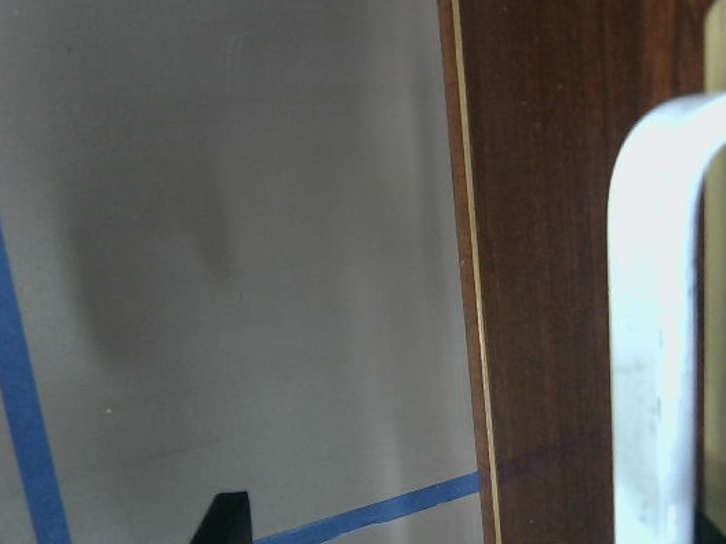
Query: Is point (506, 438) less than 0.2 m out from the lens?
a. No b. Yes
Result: a
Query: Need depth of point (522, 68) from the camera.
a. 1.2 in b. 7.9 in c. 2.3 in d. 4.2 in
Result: b
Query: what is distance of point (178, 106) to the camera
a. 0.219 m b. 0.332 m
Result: a
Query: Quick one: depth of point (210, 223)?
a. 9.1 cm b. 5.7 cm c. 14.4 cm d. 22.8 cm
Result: d
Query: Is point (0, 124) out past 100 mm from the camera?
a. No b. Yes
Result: b
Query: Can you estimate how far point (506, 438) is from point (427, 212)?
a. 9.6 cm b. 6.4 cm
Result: a
